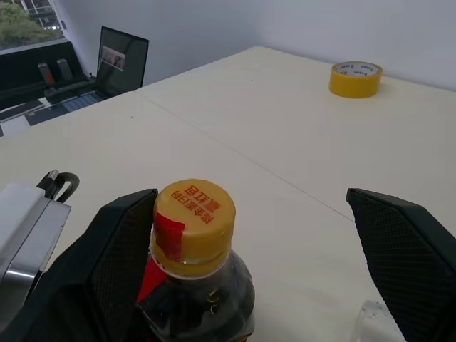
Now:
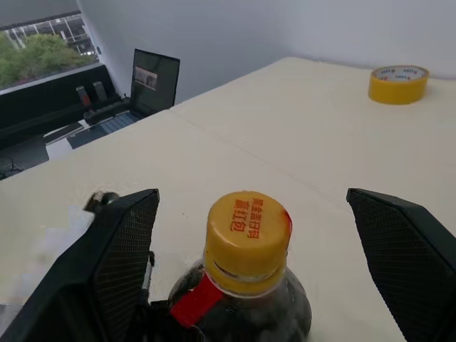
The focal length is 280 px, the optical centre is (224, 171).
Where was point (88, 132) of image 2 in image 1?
[49, 111]
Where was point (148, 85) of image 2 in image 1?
[116, 65]
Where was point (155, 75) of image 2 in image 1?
[123, 56]
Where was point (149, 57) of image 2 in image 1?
[116, 36]
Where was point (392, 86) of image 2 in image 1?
[350, 80]
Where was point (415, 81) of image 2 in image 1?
[371, 77]
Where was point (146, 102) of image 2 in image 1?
[112, 83]
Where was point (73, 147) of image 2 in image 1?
[31, 124]
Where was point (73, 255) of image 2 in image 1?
on the gripper
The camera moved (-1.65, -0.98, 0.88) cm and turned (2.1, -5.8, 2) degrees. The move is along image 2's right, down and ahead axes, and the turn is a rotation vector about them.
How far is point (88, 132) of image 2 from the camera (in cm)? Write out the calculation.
In image 1: (49, 111)
Lens distortion: small
Without the rotation = (49, 111) rotated by (-2.1, 5.8, -2) degrees = (86, 130)
Parallax in x = 86 - 88 = -2 px, too small to triangulate
Estimated depth ~ 89.4 cm
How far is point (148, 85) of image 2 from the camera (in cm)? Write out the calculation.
In image 1: (116, 65)
Lens distortion: small
Without the rotation = (116, 65) rotated by (-2.1, 5.8, -2) degrees = (145, 83)
Parallax in x = 145 - 148 = -3 px, too small to triangulate
Estimated depth ~ 93.6 cm
